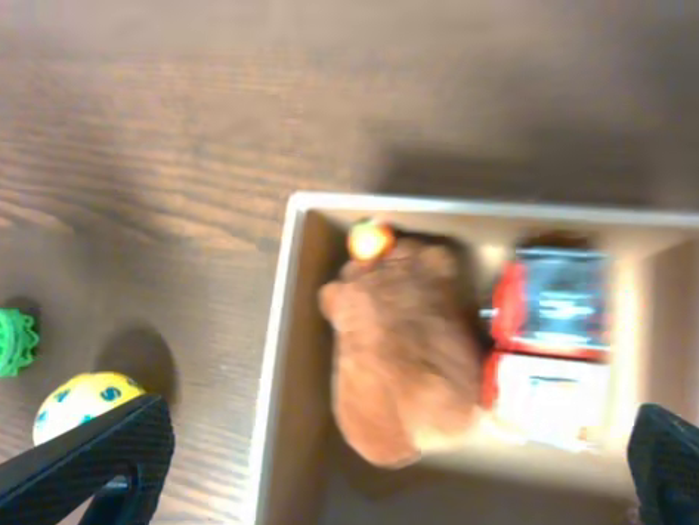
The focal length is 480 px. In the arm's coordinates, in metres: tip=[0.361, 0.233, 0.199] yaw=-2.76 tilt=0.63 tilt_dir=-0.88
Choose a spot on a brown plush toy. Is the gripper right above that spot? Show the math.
Brown plush toy: pixel (405, 377)
Where the gripper would land: (456, 385)
Offset right in the picture ≈ -0.022 m
Offset up in the picture ≈ 0.004 m
Picture right, in the arm's axes = (cos(yaw), sin(yaw)) = (cos(-2.76), sin(-2.76)) = (-0.928, -0.372)
Picture up, in the arm's axes = (-sin(yaw), cos(yaw)) = (0.372, -0.928)
Move = offset right * picture right + offset up * picture up = -0.022 * (-0.928, -0.372) + 0.004 * (0.372, -0.928) = (0.022, 0.004) m
New position = tip + move = (0.361, 0.233) + (0.022, 0.004) = (0.383, 0.237) m
Length of the move = sqrt(0.022^2 + 0.004^2) = 0.022 m
Lined up (within 0.02 m)? 0.022 >= 0.02, so no
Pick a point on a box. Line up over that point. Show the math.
Box: pixel (491, 487)
Where the gripper would land: (456, 385)
Offset right in the picture ≈ 0.014 m
Offset up in the picture ≈ -0.065 m
Picture right, in the arm's axes = (cos(yaw), sin(yaw)) = (cos(-2.76), sin(-2.76)) = (-0.928, -0.372)
Picture up, in the arm's axes = (-sin(yaw), cos(yaw)) = (0.372, -0.928)
Move = offset right * picture right + offset up * picture up = 0.014 * (-0.928, -0.372) + (-0.065) * (0.372, -0.928) = (-0.037, 0.055) m
New position = tip + move = (0.361, 0.233) + (-0.037, 0.055) = (0.324, 0.288) m
Length of the move = sqrt((-0.037)^2 + 0.055^2) = 0.066 m
Lined up before moving (within 0.02 m)? 0.066 >= 0.02, so no
